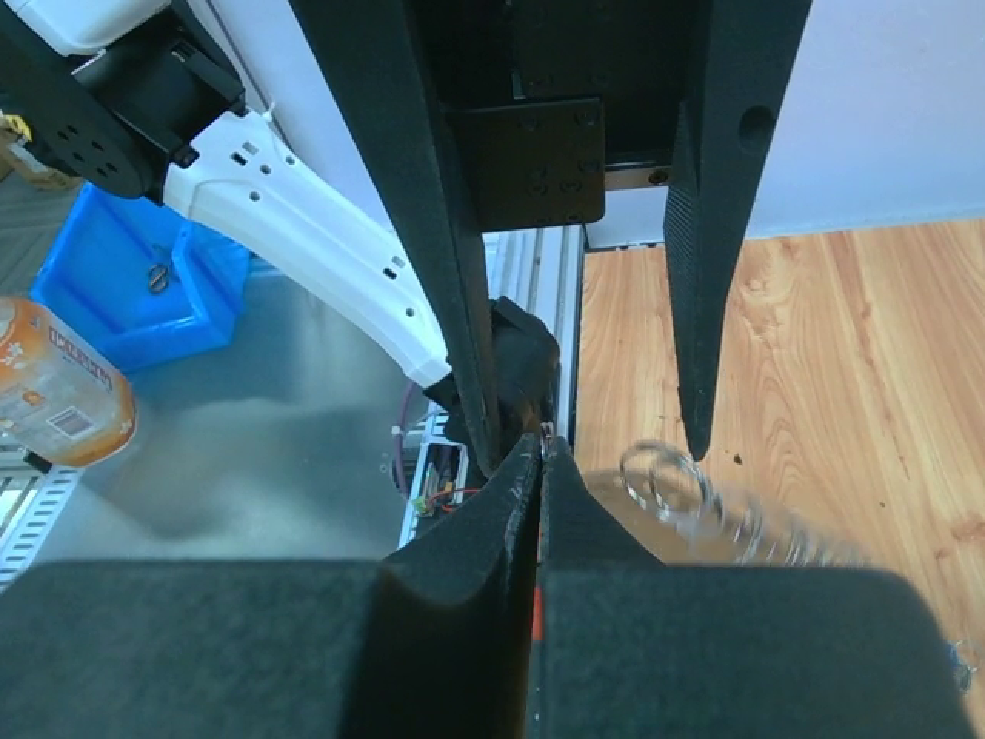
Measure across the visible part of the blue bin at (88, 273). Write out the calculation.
Physical span ≈ 19.5 cm
Edges: (54, 244), (233, 333)
Span in pixels = √((233 − 54)² + (333 − 244)²) = 200 px
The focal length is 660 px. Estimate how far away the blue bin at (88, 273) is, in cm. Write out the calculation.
Distance from the camera = focal length × physical span ÷ span in pixels = 660 × 19.5 ÷ 200 = 64.3 cm
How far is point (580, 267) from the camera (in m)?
0.689
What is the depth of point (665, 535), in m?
0.487
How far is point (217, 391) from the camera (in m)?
0.659
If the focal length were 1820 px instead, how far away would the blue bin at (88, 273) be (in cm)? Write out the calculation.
Distance from the camera = focal length × physical span ÷ span in pixels = 1820 × 19.5 ÷ 200 = 177.4 cm
